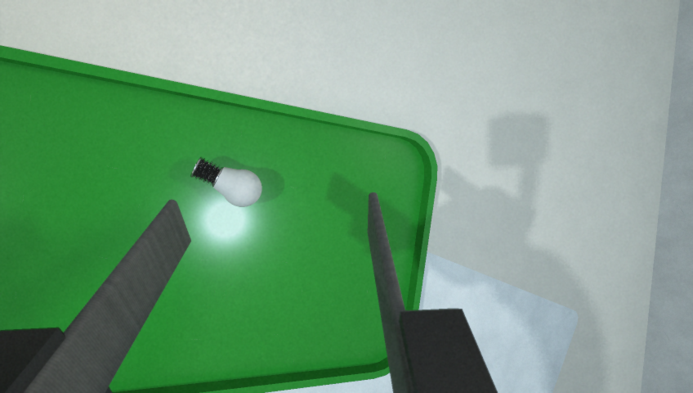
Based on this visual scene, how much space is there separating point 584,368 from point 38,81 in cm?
54.6

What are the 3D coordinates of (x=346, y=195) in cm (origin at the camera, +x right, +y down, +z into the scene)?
(0.0, -0.1, 22.9)

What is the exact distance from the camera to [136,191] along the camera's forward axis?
182 mm

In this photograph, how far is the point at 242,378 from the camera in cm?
21.4

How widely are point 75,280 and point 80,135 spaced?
8.2cm

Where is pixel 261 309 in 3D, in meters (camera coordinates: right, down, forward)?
(-0.059, 0.078, 0.215)

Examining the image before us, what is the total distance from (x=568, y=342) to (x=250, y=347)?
1.123 feet

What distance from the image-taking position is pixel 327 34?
0.713ft

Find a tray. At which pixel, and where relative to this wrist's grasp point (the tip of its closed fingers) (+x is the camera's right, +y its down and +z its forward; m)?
(240, 266), offset (-0.045, 0.039, 0.091)

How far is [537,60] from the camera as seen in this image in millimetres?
289

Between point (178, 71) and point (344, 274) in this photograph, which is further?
point (344, 274)

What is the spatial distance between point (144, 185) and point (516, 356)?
1.194 feet

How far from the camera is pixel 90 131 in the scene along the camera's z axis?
0.564 feet

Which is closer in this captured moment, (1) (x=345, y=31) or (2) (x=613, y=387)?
(1) (x=345, y=31)

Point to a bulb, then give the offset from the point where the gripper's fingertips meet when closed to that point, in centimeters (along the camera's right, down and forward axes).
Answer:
(230,182), offset (-4.2, -1.6, 6.4)

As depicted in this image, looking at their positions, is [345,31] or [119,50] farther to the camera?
[345,31]

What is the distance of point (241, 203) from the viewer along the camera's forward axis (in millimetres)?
185

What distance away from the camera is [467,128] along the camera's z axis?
0.27 meters

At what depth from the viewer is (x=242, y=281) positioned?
0.21 m
